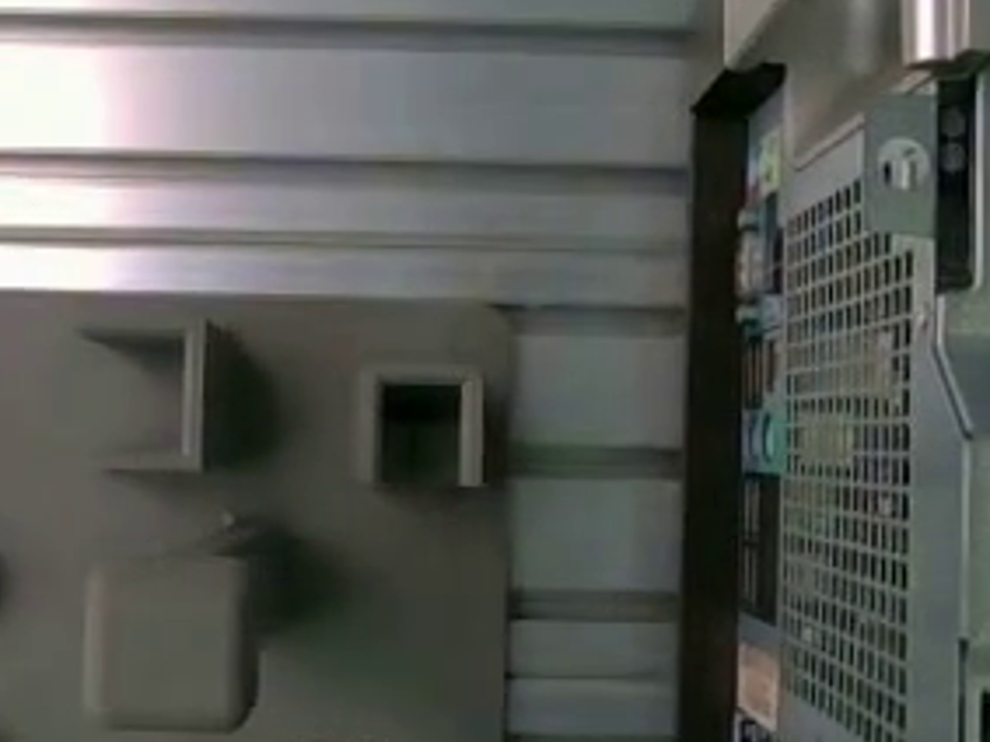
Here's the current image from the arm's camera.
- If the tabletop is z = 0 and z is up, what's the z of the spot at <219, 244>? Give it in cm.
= 0.0
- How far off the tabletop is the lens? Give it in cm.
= 38.8
